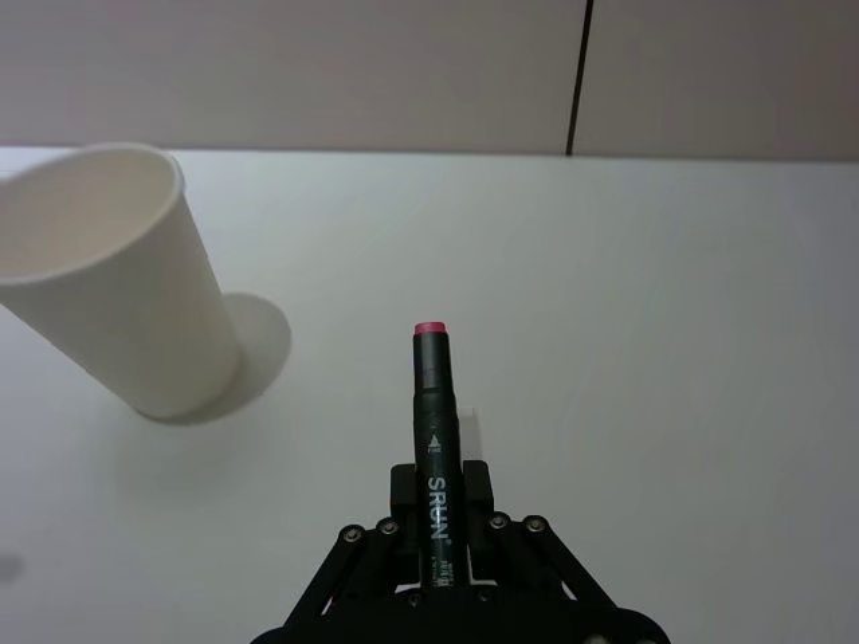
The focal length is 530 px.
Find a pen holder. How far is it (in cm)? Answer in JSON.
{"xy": [126, 282], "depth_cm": 19.8}
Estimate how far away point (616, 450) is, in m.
0.239
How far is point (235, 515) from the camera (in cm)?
23.4
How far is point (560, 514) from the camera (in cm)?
22.4
